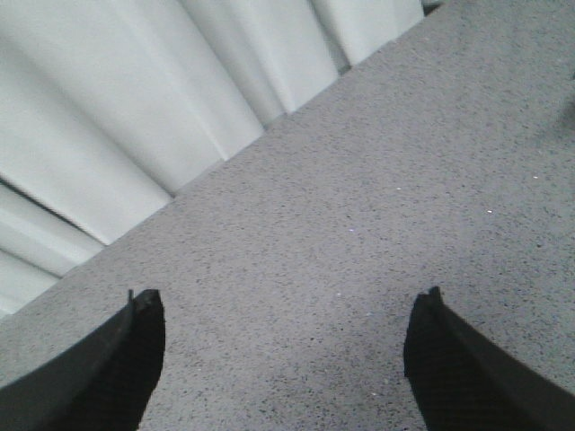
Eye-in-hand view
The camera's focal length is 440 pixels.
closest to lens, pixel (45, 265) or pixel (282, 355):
Pixel (282, 355)
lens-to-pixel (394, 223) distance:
484 mm
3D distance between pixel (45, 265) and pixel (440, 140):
514 mm
